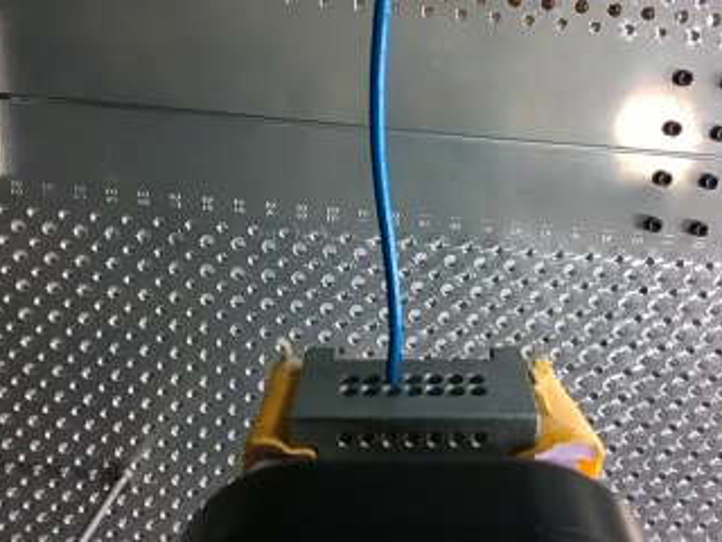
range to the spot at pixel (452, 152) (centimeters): 42.6
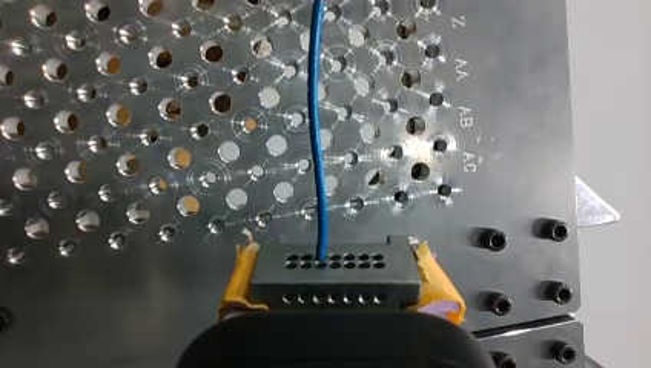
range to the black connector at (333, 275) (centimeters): 11.1
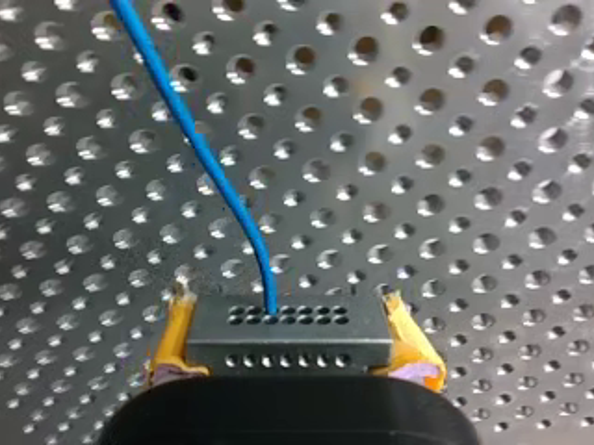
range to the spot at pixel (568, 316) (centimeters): 23.7
